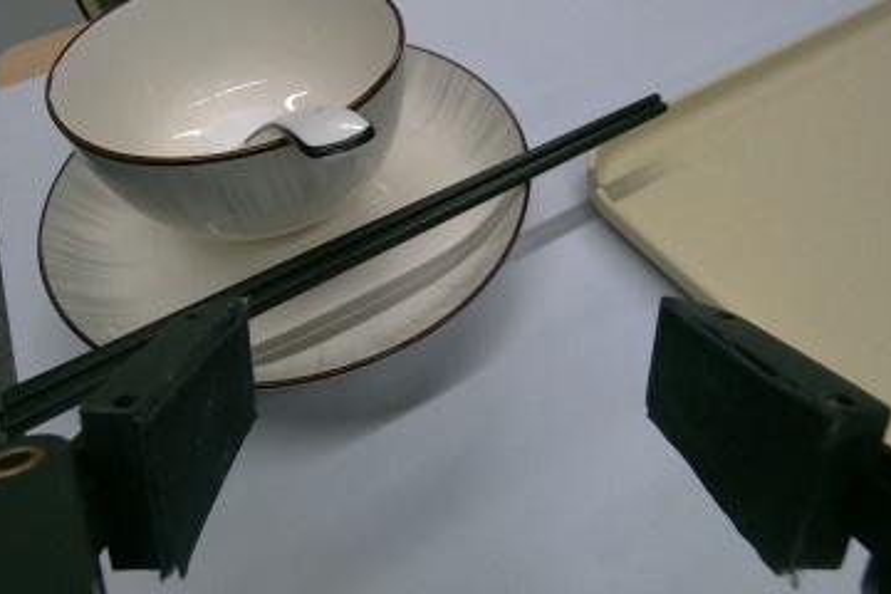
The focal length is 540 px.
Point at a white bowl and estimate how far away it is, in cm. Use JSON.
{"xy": [181, 70], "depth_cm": 20.8}
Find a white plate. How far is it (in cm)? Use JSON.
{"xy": [127, 271], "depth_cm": 20.7}
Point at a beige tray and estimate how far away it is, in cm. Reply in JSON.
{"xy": [758, 191], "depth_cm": 21.7}
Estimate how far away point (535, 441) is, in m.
0.168
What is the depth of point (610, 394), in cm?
17.5
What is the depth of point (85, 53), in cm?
18.7
